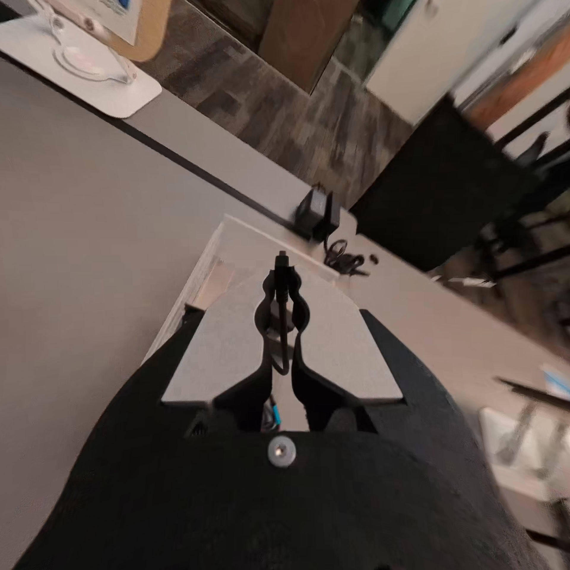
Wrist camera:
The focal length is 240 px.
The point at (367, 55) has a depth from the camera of 379.3 centimetres.
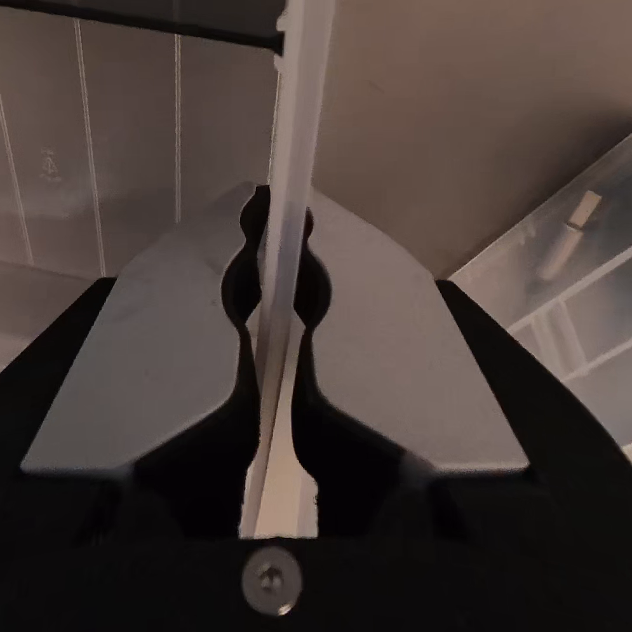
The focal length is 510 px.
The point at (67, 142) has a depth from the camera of 17.7 centimetres.
